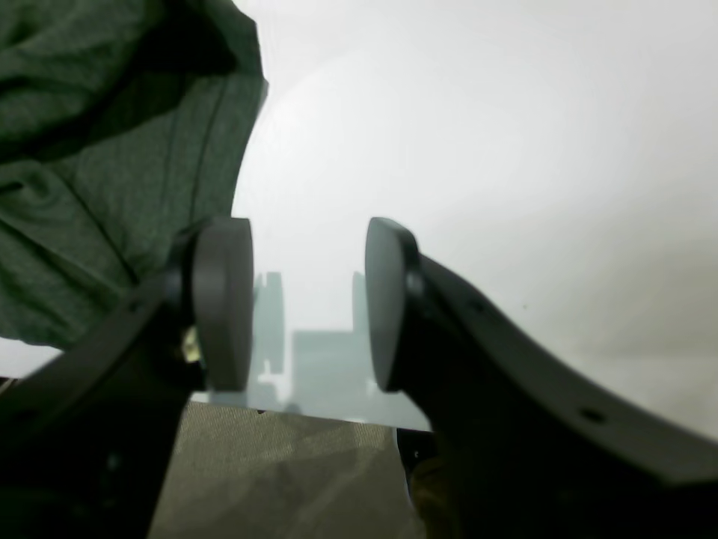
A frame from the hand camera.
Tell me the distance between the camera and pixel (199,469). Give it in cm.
86.1 cm.
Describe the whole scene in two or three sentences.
A wrist or hand-held camera looks down at a plain white surface, with two dark gripper fingers reaching in from the bottom of the view. A crumpled dark green piece of fabric lies at the upper left. Below the edge of the white surface, a grey-brown floor is visible.
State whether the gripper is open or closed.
It is open.
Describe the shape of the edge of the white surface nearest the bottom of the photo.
It is a straight edge.
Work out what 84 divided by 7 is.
It is 12.
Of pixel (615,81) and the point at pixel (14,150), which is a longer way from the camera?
Pixel (615,81).
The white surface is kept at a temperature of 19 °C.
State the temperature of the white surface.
The white surface is at 19 °C.
